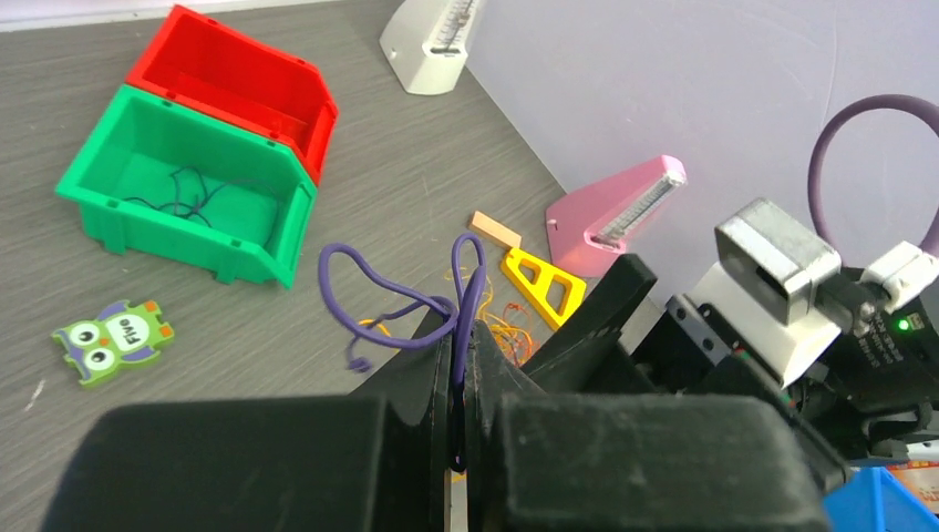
Ignore everything else; how wide is the glossy plastic green bin at pixel (164, 157)?
=> about 5.2 inches
Please give distance of the red plastic bin at pixel (204, 67) from the wooden block at pixel (487, 227).
=> about 14.7 inches
How far away from the viewer does the wooden block at pixel (487, 227) sit?
=> about 25.2 inches
